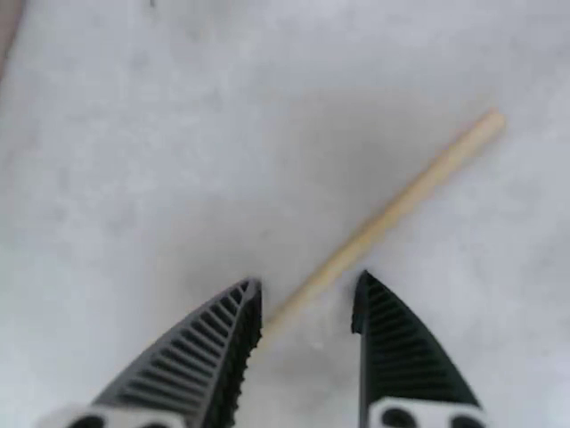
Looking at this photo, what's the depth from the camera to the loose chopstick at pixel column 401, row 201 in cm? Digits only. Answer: 12.0
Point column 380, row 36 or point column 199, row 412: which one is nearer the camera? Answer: point column 199, row 412
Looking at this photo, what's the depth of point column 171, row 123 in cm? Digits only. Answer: 12.2
